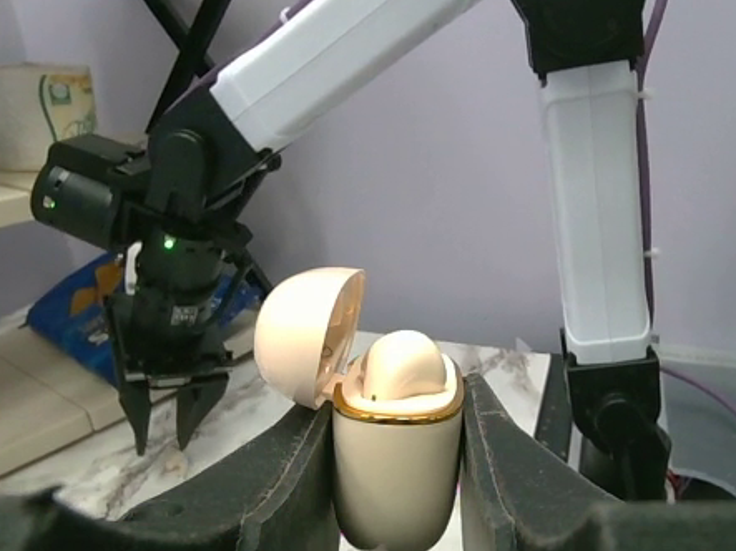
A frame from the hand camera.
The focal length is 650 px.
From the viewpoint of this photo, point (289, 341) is 0.110 meters away.
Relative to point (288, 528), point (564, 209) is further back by 0.319 meters.
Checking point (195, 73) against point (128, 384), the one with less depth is point (128, 384).
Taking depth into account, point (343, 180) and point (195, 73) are 0.203 meters apart.
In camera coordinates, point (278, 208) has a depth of 0.857 meters.
